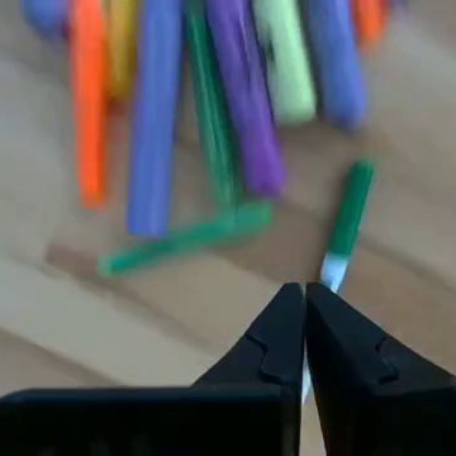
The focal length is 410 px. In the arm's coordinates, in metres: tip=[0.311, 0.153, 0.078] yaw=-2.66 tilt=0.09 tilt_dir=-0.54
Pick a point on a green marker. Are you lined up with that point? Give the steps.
Green marker: pixel (243, 221)
Where the gripper would land: (298, 214)
Offset right in the image ≈ -0.025 m
Offset up in the image ≈ 0.000 m
Image right, in the arm's axes = (cos(yaw), sin(yaw)) = (cos(-2.66), sin(-2.66)) = (-0.886, -0.463)
Image up, in the arm's axes = (-sin(yaw), cos(yaw)) = (0.463, -0.886)
Move = offset right × image right + offset up × image up = -0.025 × (-0.886, -0.463) + 0.000 × (0.463, -0.886) = (0.022, 0.012) m
Target = tip + move = (0.311, 0.153) + (0.022, 0.012) = (0.333, 0.165) m
Distance to move = √(0.022² + 0.012²) = 0.025 m
Lined up (within 0.02 m)? 0.025 ≥ 0.02, so no
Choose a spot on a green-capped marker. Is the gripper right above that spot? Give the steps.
Green-capped marker: pixel (215, 133)
Where the gripper would land: (298, 214)
Offset right in the image ≈ -0.036 m
Offset up in the image ≈ 0.038 m
Image right, in the arm's axes = (cos(yaw), sin(yaw)) = (cos(-2.66), sin(-2.66)) = (-0.886, -0.463)
Image up, in the arm's axes = (-sin(yaw), cos(yaw)) = (0.463, -0.886)
Move = offset right × image right + offset up × image up = -0.036 × (-0.886, -0.463) + 0.038 × (0.463, -0.886) = (0.049, -0.017) m
Target = tip + move = (0.311, 0.153) + (0.049, -0.017) = (0.360, 0.136) m
Distance to move = √(0.049² + (-0.017)²) = 0.052 m
Lined up (within 0.02 m)? 0.052 ≥ 0.02, so no
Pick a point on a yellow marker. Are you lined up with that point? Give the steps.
Yellow marker: pixel (120, 52)
Where the gripper would land: (298, 214)
Offset right in the image ≈ -0.074 m
Offset up in the image ≈ 0.070 m
Image right, in the arm's axes = (cos(yaw), sin(yaw)) = (cos(-2.66), sin(-2.66)) = (-0.886, -0.463)
Image up, in the arm's axes = (-sin(yaw), cos(yaw)) = (0.463, -0.886)
Move = offset right × image right + offset up × image up = -0.074 × (-0.886, -0.463) + 0.070 × (0.463, -0.886) = (0.098, -0.028) m
Target = tip + move = (0.311, 0.153) + (0.098, -0.028) = (0.409, 0.125) m
Distance to move = √(0.098² + (-0.028)²) = 0.102 m
Lined up (within 0.02 m)? 0.102 ≥ 0.02, so no
